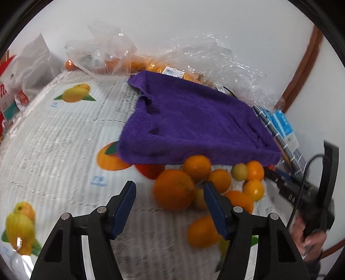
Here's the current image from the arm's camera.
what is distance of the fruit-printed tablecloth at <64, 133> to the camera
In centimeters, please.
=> 13.6 cm.
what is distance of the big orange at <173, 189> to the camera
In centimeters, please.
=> 11.2 cm.
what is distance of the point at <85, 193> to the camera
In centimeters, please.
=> 10.6 cm.
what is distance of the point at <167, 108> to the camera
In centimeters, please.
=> 23.4 cm.
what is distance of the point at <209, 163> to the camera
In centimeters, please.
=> 15.2 cm.
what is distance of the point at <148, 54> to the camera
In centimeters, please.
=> 33.9 cm.
